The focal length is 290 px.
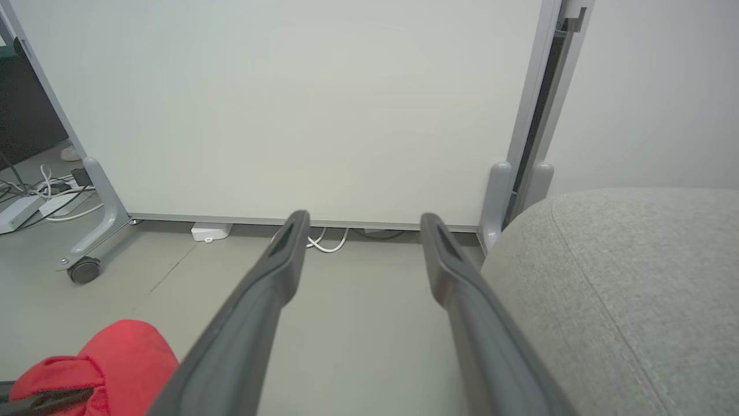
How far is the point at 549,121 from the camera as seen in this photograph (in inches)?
19.99

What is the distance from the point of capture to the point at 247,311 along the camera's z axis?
2.65 inches

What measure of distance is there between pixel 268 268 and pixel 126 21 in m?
0.678

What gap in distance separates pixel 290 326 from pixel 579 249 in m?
0.497

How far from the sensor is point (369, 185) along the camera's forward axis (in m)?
0.624

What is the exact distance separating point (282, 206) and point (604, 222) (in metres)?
0.610

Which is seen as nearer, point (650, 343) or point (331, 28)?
point (650, 343)

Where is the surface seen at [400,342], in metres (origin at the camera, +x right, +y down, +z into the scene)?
(0.062, 0.249, 0.512)

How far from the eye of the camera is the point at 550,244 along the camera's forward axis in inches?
9.50

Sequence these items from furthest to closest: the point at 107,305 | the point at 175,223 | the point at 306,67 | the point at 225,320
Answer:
the point at 175,223 → the point at 107,305 → the point at 306,67 → the point at 225,320

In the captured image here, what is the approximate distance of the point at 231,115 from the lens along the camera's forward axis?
22.43 inches

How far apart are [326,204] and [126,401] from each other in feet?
1.674

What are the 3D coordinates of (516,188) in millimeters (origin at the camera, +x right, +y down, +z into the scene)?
(324, -38, 604)

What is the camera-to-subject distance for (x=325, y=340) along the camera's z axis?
1.700 ft

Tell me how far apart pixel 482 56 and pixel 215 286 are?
0.706m

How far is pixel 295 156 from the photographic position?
60.5cm

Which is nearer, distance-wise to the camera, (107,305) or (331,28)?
(331,28)

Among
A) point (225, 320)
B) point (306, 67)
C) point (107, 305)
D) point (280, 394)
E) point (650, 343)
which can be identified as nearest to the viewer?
point (225, 320)

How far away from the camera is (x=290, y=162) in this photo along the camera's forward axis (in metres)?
0.615

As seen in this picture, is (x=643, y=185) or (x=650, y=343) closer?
(x=650, y=343)

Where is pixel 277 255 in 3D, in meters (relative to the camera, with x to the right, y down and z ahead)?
(-0.027, 0.015, 0.086)

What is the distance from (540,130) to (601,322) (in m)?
0.449

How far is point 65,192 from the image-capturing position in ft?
3.281
